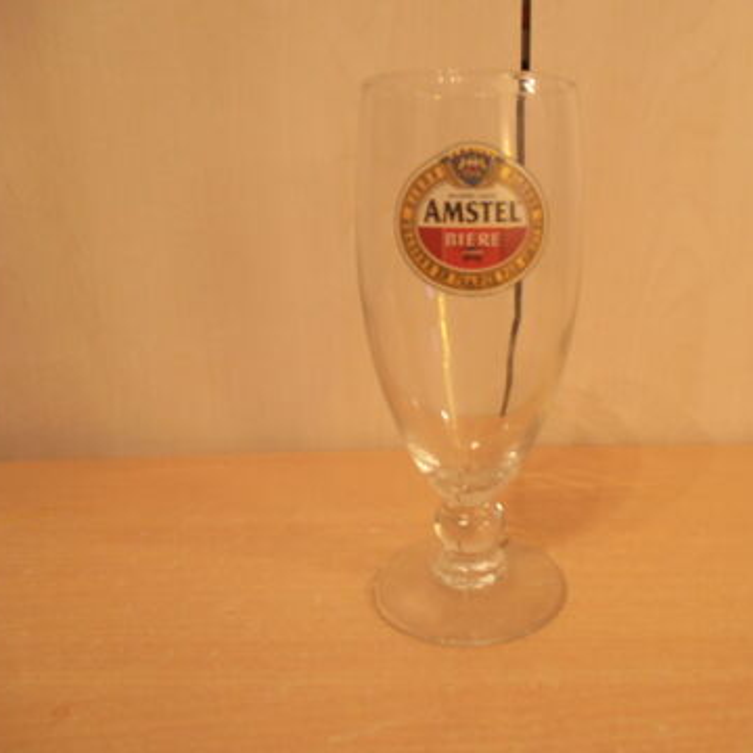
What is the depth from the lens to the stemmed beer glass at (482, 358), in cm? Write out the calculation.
Edges: (468, 72), (468, 645)
Actual size across the line of sight ≈ 19.0 cm
Apparent size = 645 - 72 = 573 px
Focal length ≈ 700 px
Distance from the camera = focal length · actual size / apparent size = 700 · 19.0 / 573 = 23.2 cm
